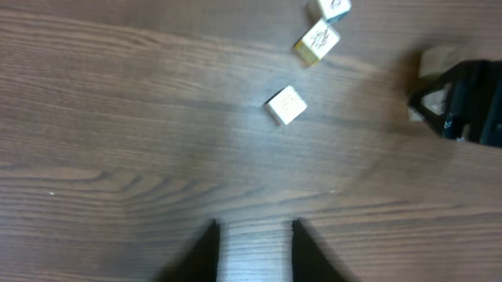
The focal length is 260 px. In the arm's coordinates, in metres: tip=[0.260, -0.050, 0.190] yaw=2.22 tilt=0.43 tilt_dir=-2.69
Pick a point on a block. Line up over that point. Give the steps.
Block: pixel (286, 105)
Where the gripper would land: (235, 164)
Gap right in the image ~ 0.052 m
Gap up in the image ~ 0.066 m
Image right, in the arm's axes = (cos(yaw), sin(yaw)) = (cos(2.22), sin(2.22)) = (-0.605, 0.797)
Image up, in the arm's axes = (-sin(yaw), cos(yaw)) = (-0.797, -0.605)
Move = gap right * image right + gap up * image up = 0.052 * (-0.605, 0.797) + 0.066 * (-0.797, -0.605) = (-0.084, 0.002) m
New position = tip + move = (0.260, -0.050) + (-0.084, 0.002) = (0.176, -0.048) m
Distance to move = sqrt((-0.084)**2 + 0.002**2) = 0.084 m
Already lined up (within 0.02 m)? 0.084 >= 0.02, so no
